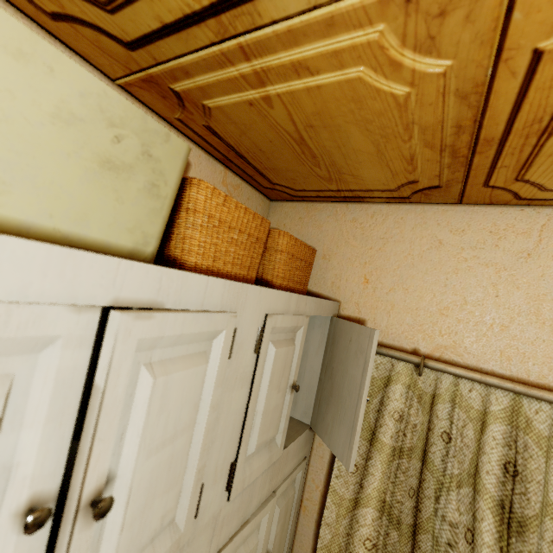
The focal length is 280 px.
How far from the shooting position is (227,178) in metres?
1.16

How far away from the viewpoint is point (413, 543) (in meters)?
0.93

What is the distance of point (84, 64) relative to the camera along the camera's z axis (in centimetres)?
67

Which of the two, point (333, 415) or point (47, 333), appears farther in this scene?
point (333, 415)

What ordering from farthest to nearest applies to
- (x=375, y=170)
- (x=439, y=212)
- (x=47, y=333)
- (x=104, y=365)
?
(x=439, y=212) → (x=375, y=170) → (x=104, y=365) → (x=47, y=333)

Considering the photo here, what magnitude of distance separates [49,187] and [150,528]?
507 mm

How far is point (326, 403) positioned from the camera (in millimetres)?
1025

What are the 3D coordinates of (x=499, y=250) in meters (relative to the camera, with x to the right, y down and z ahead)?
(0.78, -0.09, 0.96)

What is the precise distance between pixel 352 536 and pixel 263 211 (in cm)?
136

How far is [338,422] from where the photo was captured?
37.0 inches

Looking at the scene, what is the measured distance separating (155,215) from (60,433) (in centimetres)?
32

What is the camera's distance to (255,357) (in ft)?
2.14

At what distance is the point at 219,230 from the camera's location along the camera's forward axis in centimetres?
64

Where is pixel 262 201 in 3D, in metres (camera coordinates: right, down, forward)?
(-0.07, -0.38, 1.39)

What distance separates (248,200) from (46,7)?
84 centimetres

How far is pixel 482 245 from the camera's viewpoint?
0.99 meters

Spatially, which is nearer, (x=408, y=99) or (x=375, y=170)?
(x=408, y=99)

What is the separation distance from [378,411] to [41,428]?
0.97m

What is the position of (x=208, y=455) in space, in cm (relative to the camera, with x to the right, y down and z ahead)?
(-14, 36, 56)

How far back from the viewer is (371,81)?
56 centimetres

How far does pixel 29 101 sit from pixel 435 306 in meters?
1.17

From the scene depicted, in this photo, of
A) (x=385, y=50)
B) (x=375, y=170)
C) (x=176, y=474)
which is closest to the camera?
(x=176, y=474)

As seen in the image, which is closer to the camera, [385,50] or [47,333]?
[47,333]
